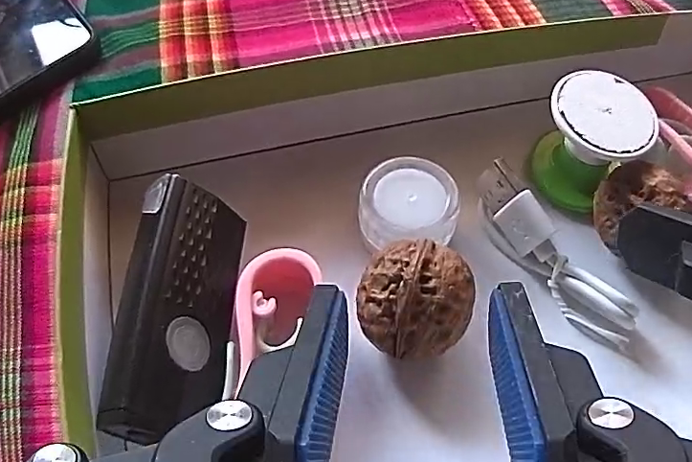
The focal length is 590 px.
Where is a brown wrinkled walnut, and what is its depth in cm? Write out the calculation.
Position in the image: (418, 286)
Endpoints: (415, 241), (415, 358)
Apparent span = 358 - 241 = 117 px
Real span ~ 2.8 cm
Distance from the camera = focal length * real span / apparent span = 590 * 2.8 / 117 = 14.1 cm
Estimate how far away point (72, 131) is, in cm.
14.2
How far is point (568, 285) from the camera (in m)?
0.157
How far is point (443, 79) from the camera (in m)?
0.186
